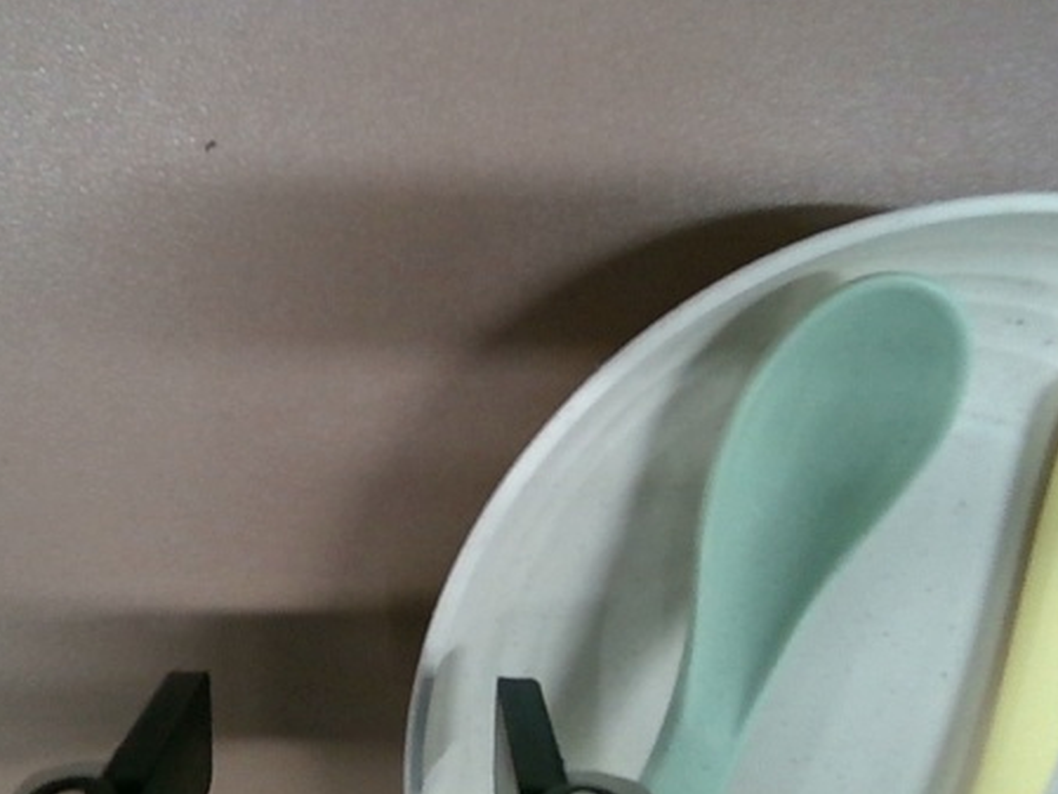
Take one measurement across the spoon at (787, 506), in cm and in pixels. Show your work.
Physical size ≈ 8.4 cm
Opposite edges: (674, 695), (923, 281)
Size in the image = sqrt((923 - 674)^2 + (695 - 281)^2) = 483 px
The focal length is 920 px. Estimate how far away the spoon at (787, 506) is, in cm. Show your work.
Distance from the camera = focal length * physical size / size in the image = 920 * 8.4 / 483 = 16.0 cm
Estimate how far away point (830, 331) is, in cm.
15.2
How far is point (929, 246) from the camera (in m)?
0.154
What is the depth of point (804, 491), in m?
0.161
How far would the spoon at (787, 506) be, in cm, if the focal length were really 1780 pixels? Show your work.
Distance from the camera = focal length * physical size / size in the image = 1780 * 8.4 / 483 = 31.0 cm
